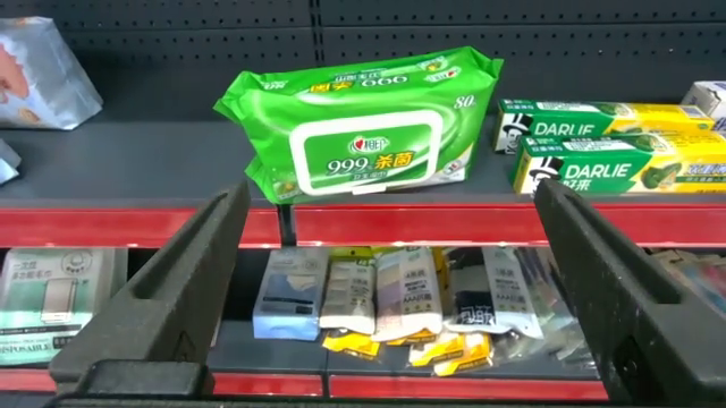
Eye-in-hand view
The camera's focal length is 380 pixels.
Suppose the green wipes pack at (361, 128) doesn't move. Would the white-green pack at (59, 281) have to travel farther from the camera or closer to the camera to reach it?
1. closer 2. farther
1. closer
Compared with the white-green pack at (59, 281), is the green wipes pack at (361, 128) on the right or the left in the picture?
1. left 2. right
2. right
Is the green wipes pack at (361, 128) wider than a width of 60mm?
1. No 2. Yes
2. Yes
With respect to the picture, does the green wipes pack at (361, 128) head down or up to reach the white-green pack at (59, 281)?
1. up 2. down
2. down
